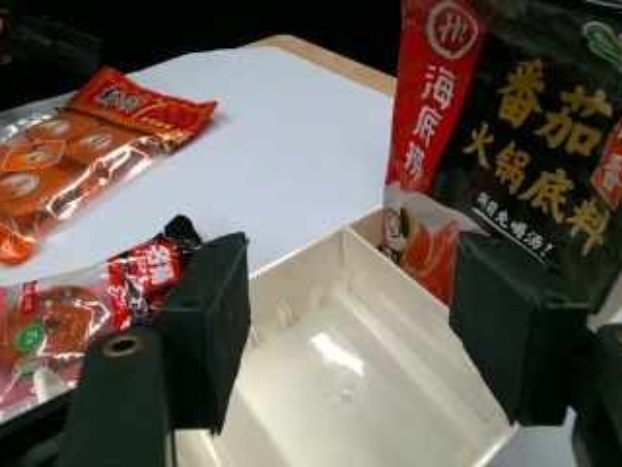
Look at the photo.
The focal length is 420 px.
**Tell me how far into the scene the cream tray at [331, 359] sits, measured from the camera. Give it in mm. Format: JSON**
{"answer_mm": 252}

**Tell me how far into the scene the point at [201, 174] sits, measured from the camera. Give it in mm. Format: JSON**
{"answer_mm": 401}

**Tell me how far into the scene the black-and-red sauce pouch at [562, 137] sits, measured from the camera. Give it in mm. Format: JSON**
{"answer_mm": 146}

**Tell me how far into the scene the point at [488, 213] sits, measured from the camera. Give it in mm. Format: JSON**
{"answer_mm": 181}

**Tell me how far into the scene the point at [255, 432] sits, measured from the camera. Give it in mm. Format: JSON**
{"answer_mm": 224}

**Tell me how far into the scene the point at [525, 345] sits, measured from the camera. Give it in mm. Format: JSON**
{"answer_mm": 71}

